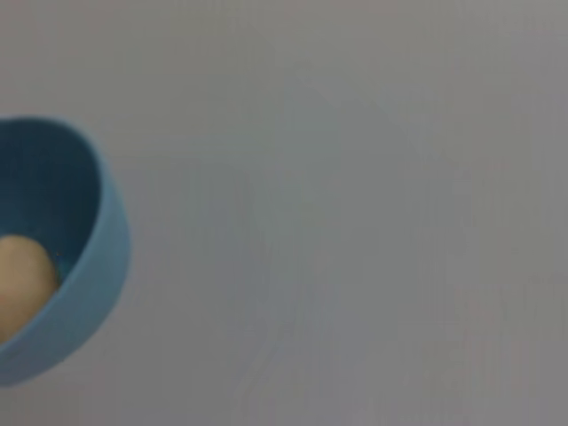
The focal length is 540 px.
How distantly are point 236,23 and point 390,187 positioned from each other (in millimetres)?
203

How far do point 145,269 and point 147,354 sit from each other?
0.237ft

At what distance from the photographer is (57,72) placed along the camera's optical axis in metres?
0.482

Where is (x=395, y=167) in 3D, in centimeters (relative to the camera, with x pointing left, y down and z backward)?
(-9.3, -4.1, -47.3)

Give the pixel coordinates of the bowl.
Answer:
(84,267)

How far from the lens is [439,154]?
474mm

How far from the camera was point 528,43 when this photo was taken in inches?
19.09

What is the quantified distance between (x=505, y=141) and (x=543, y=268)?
0.376 ft

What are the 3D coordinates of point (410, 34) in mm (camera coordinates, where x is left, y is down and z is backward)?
(-108, -161, -485)

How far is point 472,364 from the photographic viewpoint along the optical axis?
1.501 ft

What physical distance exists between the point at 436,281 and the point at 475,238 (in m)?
0.051

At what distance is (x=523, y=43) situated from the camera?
48.4cm

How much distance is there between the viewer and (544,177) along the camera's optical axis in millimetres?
474

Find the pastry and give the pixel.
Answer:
(19,284)

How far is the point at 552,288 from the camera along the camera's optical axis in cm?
46.5

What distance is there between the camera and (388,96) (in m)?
0.479
